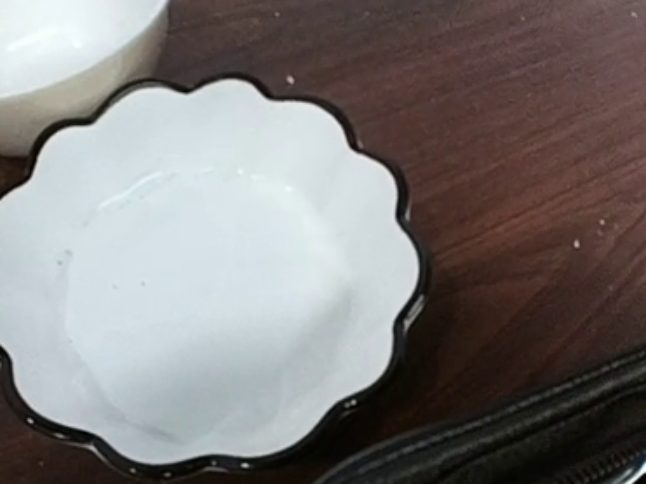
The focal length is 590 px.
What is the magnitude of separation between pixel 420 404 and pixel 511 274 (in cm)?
6.9

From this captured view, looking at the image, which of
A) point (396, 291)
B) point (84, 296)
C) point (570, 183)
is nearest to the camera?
point (396, 291)

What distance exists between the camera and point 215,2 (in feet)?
0.987

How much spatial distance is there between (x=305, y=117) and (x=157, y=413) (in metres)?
0.111

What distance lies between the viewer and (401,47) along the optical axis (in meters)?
0.294

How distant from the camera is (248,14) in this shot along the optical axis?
0.297 metres

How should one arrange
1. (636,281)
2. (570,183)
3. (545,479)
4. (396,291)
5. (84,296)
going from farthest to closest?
1. (570,183)
2. (636,281)
3. (84,296)
4. (396,291)
5. (545,479)

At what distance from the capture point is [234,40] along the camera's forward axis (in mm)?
284

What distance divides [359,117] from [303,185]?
2.67 inches

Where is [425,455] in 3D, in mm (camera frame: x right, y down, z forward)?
(15, 30, 79)

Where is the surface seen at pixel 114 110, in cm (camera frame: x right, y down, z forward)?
(-7.2, -4.7, 19.3)

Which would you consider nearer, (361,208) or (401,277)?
(401,277)

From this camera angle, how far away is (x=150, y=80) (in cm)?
19.8

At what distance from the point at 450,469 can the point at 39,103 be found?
17.0cm

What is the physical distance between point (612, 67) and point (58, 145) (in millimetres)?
302

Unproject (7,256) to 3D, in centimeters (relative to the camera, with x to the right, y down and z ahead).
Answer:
(-9.9, 0.3, 16.6)

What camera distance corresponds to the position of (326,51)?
0.937 feet

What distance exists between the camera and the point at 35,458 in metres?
0.169

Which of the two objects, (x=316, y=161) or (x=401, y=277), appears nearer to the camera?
(x=401, y=277)

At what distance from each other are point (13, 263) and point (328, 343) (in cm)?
10.7

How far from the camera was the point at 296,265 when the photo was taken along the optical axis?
0.208 metres

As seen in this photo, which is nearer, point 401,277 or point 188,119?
point 401,277

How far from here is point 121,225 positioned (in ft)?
0.674
